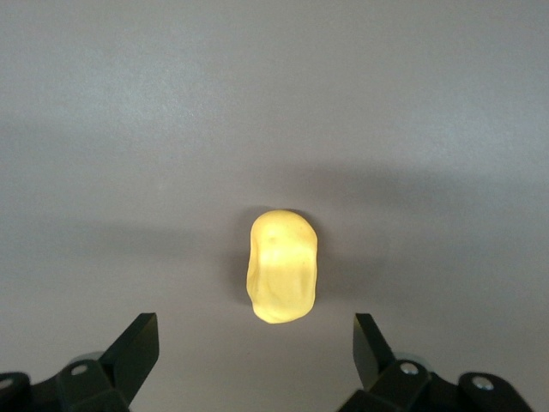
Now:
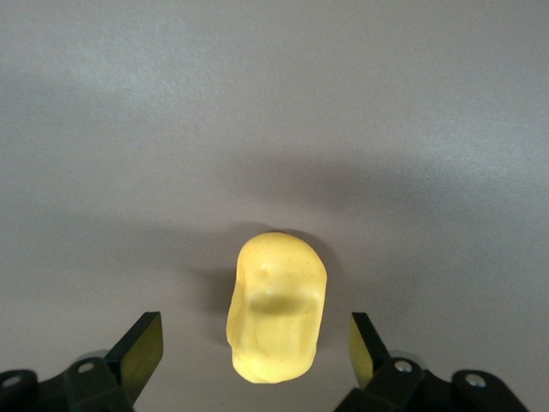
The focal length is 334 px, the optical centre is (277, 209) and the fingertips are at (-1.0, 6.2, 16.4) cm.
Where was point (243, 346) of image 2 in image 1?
[260, 292]
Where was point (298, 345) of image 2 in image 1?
[300, 289]
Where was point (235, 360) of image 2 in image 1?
[255, 306]
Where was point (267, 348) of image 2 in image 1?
[277, 293]
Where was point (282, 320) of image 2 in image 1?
[286, 270]
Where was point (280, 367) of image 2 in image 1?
[289, 307]
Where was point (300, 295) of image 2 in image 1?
[298, 251]
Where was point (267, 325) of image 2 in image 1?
[275, 275]
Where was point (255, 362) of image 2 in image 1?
[270, 304]
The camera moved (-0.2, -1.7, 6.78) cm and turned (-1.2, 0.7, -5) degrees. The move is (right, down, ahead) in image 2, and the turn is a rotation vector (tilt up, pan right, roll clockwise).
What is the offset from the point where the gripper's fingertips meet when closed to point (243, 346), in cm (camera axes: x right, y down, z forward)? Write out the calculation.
Same point in image 1: (260, 292)
Lens distortion: small
Without the rotation = (260, 292) rotated by (1.2, -0.7, 5) degrees = (249, 283)
Parallax in y = 283 - 346 = -63 px
Pixels from centre = 283 - 209 = 74 px
Depth = (focal length × move down - pixels from centre × move ahead) / parallax = (334 × (-1.7) - 74 × 6.78) / (-63) = (-567.8 - 501.72) / (-63) = -1069.52 / (-63) = 17.0 cm
Right of the camera = (x - centre x) × depth / focal length = (243 - 277) × 17.0 / 334 = -1.7 cm
Down from the camera = (y - centre y) × depth / focal length = (346 - 209) × 17.0 / 334 = 7.0 cm
From the fingertips = (right, down, depth) - fingertips = (-1.7, 7.0, 17.0) - (-1.0, 6.2, 16.4) = (-0.7, 0.8, 0.6) cm
If I closed now, would that point be between the fingertips? maybe
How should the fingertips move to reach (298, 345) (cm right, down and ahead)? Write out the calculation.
Same point in image 1: (300, 289)
Lens distortion: small
Without the rotation = (300, 289) rotated by (1.2, -0.7, 5) degrees = (289, 283)
Parallax in y = 283 - 345 = -62 px
Pixels from centre = 283 - 209 = 74 px
Depth = (focal length × move down - pixels from centre × move ahead) / parallax = (334 × (-1.7) - 74 × 6.78) / (-62) = (-567.8 - 501.72) / (-62) = -1069.52 / (-62) = 17.3 cm
Right of the camera = (x - centre x) × depth / focal length = (298 - 277) × 17.3 / 334 = 1.1 cm
Down from the camera = (y - centre y) × depth / focal length = (345 - 209) × 17.3 / 334 = 7.0 cm
From the fingertips = (right, down, depth) - fingertips = (1.1, 7.0, 17.3) - (-1.0, 6.2, 16.4) = (2.1, 0.8, 0.9) cm
If I closed now, would that point be between the fingertips? maybe
